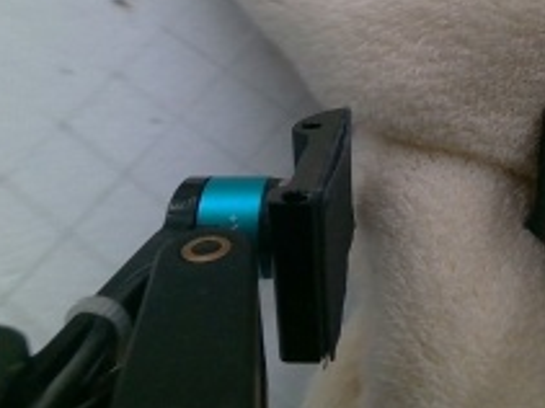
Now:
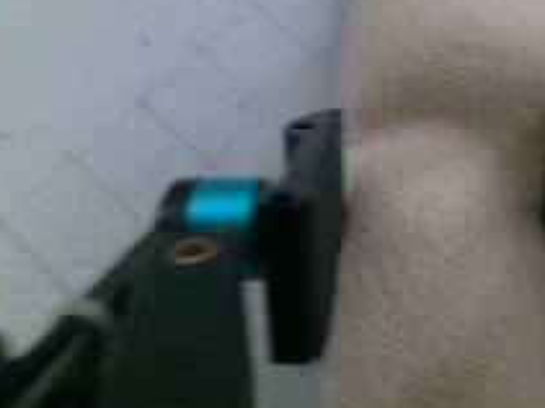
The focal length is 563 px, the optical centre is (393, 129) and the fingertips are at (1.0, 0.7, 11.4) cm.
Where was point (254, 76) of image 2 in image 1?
[166, 92]
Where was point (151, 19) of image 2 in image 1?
[71, 50]
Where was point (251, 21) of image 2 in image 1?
[163, 45]
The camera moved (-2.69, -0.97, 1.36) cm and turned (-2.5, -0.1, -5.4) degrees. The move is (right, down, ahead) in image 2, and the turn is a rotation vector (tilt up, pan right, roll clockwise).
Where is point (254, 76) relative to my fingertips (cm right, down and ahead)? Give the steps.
In image 1: (166, 92)
Lens distortion: small
With the camera's turn undone = (166, 92) rotated by (2.5, 0.1, 5.4) degrees = (172, 46)
Parallax in x = 172 − 254 = -82 px
Pixels from centre = 172 − 393 = -221 px
Depth = (focal length × move right − pixels from centre × move ahead) / parallax = (563 × (-2.69) − (-221) × 1.36) / (-82) = (-1514.47 − (-300.56)) / (-82) = -1213.91 / (-82) = 14.8 cm
Right of the camera = (x − centre x) × depth / focal length = (254 − 393) × 14.8 / 563 = -3.7 cm
Down from the camera = (y − centre y) × depth / focal length = (76 − 129) × 14.8 / 563 = -1.4 cm
From the fingertips = (right, down, depth) − fingertips = (-3.7, -1.4, 14.8) − (1.0, 0.7, 11.4) = (-4.7, -2.1, 3.4) cm
Between the fingers? no
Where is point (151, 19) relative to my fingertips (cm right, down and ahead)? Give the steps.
In image 1: (71, 50)
Lens distortion: small
With the camera's turn undone = (71, 50) rotated by (2.5, 0.1, 5.4) degrees = (80, -5)
Parallax in x = 80 − 151 = -71 px
Pixels from centre = 80 − 393 = -313 px
Depth = (focal length × move right − pixels from centre × move ahead) / parallax = (563 × (-2.69) − (-313) × 1.36) / (-71) = (-1514.47 − (-425.68)) / (-71) = -1088.79 / (-71) = 15.3 cm
Right of the camera = (x − centre x) × depth / focal length = (151 − 393) × 15.3 / 563 = -6.6 cm
Down from the camera = (y − centre y) × depth / focal length = (19 − 129) × 15.3 / 563 = -3.0 cm
From the fingertips = (right, down, depth) − fingertips = (-6.6, -3.0, 15.3) − (1.0, 0.7, 11.4) = (-7.6, -3.7, 3.9) cm
Between the fingers? no
